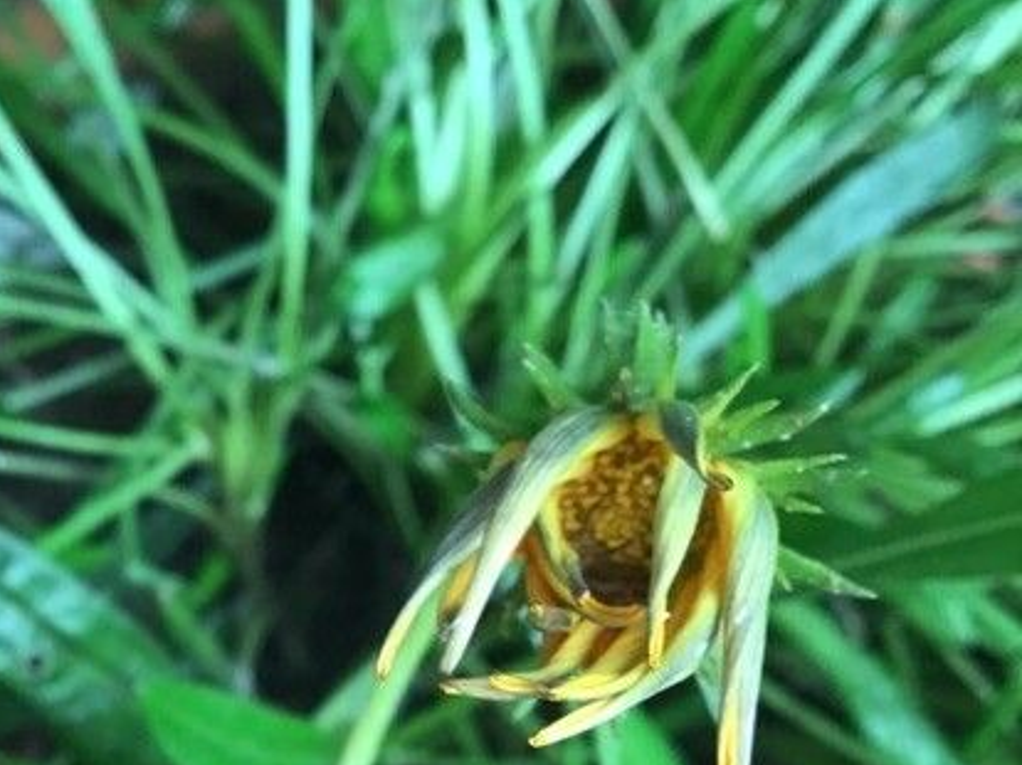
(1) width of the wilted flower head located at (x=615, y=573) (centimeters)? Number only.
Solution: 2.3
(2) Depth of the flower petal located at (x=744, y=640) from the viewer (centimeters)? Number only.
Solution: 20.4
